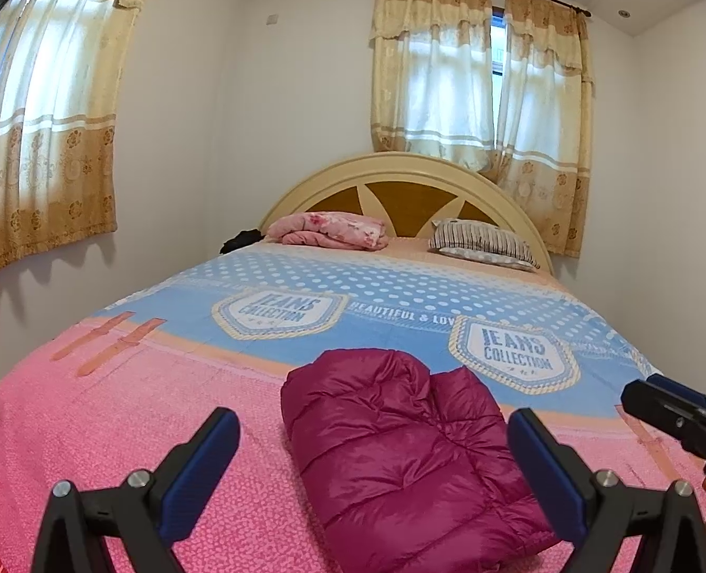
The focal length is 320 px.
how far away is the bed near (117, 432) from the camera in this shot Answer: 1.1ft from the camera.
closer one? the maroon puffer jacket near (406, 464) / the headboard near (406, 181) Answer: The maroon puffer jacket is closer to the camera.
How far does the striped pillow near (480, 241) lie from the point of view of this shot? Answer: The striped pillow near (480, 241) sits about 5.1ft away.
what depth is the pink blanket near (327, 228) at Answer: About 4.9ft.
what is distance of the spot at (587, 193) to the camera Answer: Estimated at 5.2ft.
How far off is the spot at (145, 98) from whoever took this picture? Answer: The depth is 4.4ft.
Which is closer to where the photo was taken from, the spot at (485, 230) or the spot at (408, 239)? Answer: The spot at (485, 230), I think.
